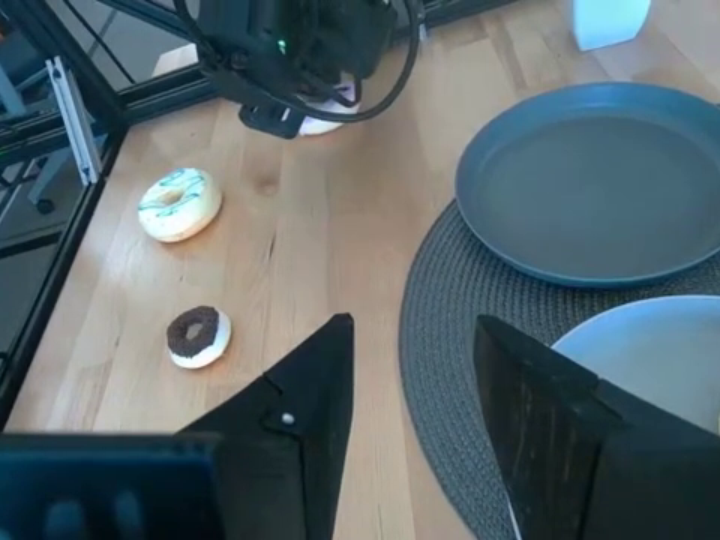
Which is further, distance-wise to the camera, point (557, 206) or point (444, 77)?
point (444, 77)

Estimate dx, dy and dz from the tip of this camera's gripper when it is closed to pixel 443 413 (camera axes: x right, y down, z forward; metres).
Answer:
(0.037, 0.067, 0.183)

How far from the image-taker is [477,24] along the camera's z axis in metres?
0.552

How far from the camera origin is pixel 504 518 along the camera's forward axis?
24.8cm

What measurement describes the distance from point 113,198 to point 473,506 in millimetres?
511

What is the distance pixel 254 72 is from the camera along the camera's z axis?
0.323 metres

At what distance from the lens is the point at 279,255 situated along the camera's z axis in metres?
0.421

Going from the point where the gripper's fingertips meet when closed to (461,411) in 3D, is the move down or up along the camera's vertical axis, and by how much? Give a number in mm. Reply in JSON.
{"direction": "down", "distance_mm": 65}

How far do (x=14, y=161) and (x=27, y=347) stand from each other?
406mm

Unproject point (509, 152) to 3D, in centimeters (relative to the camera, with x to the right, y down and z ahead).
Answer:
(12.2, -9.6, 39.8)

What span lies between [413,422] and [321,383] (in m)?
0.235

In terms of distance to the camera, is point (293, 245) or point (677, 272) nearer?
point (677, 272)

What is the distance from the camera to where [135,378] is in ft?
1.271

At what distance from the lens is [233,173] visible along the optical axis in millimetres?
523

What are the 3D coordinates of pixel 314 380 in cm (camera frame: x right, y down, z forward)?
(-0.7, 1.7, 7.6)

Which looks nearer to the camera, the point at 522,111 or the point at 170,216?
the point at 522,111

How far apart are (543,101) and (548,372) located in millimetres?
377

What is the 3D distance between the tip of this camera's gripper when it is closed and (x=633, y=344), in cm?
21.7

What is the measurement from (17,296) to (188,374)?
0.830ft

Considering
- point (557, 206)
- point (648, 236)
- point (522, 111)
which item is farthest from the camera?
point (522, 111)

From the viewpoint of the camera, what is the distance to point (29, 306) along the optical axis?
48.0cm

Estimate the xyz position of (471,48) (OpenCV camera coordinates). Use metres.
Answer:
(0.121, -0.240, 0.526)

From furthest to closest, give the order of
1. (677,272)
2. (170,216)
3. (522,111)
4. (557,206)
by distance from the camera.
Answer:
1. (170,216)
2. (522,111)
3. (557,206)
4. (677,272)

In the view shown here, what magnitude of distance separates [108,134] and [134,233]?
232 mm

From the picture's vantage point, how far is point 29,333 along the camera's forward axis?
45.4 centimetres

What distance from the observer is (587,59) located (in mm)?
454

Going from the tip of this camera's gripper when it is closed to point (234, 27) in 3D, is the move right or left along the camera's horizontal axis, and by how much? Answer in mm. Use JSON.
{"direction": "left", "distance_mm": 89}
